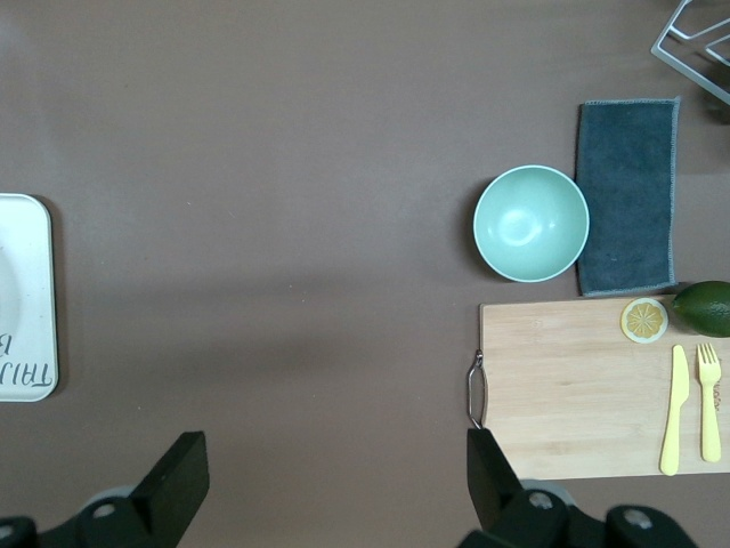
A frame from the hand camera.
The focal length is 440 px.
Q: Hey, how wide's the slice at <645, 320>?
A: Around 5.9 centimetres, I'd say.
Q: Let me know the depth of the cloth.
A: That's 54.0 centimetres.
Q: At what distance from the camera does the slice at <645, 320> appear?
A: Estimated at 55.2 centimetres.
